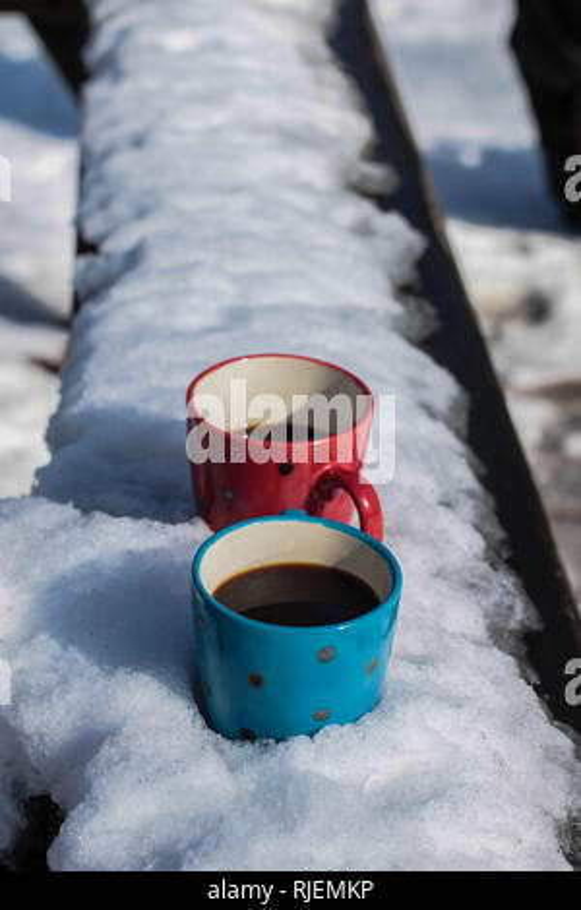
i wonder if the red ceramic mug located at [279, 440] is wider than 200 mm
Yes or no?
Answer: no
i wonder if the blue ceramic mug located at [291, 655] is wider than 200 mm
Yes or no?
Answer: no
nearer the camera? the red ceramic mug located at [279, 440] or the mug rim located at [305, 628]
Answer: the mug rim
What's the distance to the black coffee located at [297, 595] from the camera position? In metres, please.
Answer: 0.649 m
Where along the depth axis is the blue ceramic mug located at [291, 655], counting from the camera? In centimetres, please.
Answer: 59.0 cm
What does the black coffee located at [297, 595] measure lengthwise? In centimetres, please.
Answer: 7.3 cm
